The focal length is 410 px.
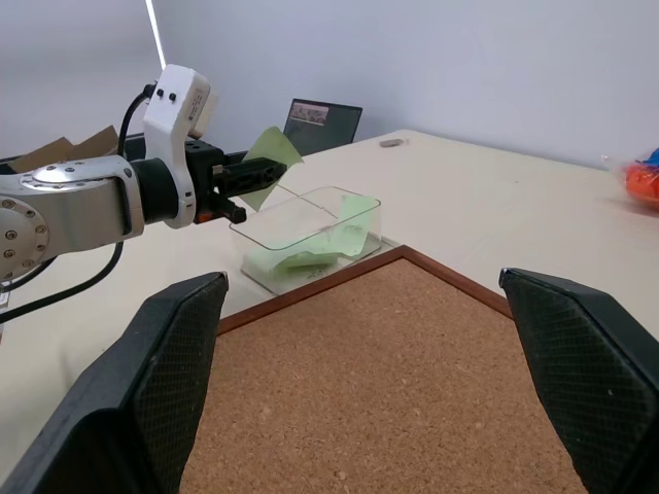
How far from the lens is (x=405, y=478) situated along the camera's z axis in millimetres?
210

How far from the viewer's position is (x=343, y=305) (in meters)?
0.351

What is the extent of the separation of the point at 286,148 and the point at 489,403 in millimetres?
266

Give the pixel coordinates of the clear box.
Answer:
[308,220]

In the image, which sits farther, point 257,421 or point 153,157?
point 153,157

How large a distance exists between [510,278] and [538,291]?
1.4 cm

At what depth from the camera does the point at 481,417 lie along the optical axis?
0.238 meters

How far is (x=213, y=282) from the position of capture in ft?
0.309

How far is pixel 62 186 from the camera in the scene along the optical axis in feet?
0.797

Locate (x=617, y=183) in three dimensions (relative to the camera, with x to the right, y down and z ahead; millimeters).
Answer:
(432, -95, 587)

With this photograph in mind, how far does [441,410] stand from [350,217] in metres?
0.289

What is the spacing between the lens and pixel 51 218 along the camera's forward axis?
24.0 centimetres

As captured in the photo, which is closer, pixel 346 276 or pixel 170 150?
pixel 170 150

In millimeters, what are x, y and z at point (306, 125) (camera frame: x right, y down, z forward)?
(-56, -389, 1275)

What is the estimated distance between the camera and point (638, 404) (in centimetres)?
5.8

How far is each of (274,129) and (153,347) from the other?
319 mm

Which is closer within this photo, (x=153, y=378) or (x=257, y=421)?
(x=153, y=378)

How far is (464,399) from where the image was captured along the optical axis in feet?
0.822
